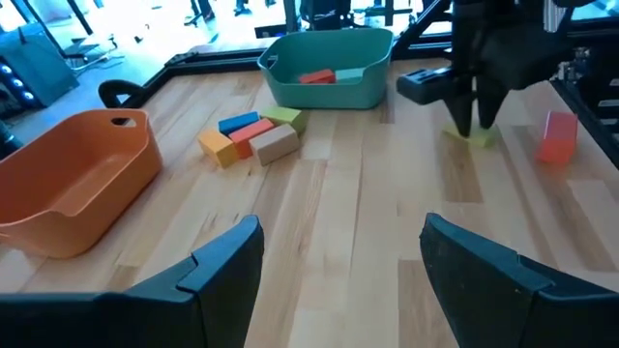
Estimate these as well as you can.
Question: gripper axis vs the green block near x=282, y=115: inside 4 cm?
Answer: Nope

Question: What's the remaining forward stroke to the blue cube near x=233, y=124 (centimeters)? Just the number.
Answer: 36.9

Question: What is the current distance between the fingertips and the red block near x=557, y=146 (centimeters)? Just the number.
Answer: 35.5

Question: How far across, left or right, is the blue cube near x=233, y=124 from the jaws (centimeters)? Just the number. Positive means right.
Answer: -12.9

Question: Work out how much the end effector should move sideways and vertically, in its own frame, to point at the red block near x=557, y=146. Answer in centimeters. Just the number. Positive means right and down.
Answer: (26.1, 3.0)

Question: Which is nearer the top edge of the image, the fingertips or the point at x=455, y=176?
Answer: The point at x=455, y=176

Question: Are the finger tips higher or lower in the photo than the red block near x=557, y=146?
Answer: Lower

